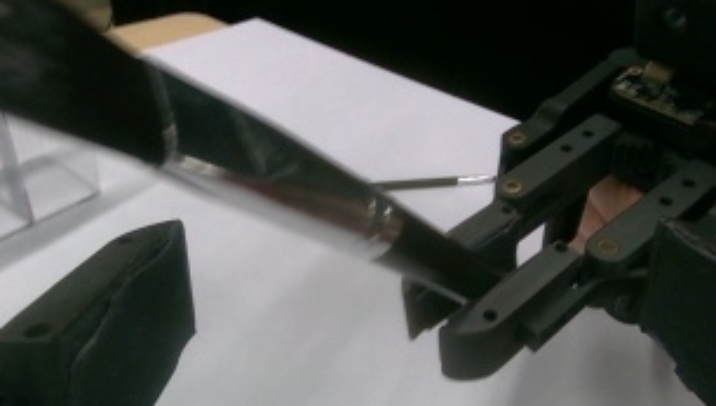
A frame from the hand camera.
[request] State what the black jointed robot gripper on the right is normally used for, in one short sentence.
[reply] It is normally used for grasping and holding objects.
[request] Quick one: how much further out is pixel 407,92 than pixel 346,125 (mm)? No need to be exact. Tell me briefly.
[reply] Pixel 407,92 is farther by 71mm.
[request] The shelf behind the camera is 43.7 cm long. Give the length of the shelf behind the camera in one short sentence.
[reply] The shelf behind the camera is 43.7 cm long.
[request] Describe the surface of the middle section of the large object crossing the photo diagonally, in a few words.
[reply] Smooth and shiny, like metal.
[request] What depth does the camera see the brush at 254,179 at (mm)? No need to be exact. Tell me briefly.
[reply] Somewhere near 56mm.
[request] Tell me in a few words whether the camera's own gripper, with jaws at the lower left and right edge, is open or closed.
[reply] It is open.
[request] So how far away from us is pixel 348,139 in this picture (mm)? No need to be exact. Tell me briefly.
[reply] Approximately 399mm.
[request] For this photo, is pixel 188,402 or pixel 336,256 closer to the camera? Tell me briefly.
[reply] Closer: pixel 188,402
